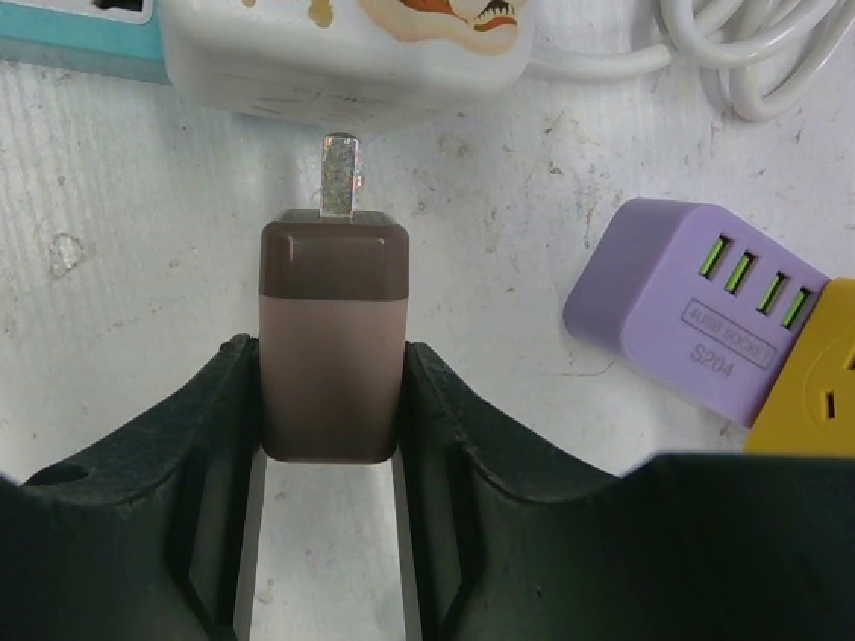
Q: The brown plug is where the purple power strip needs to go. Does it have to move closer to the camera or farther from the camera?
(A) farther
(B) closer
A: (B)
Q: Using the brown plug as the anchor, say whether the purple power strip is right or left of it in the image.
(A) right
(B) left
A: (A)
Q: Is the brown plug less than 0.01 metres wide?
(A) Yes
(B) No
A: (B)
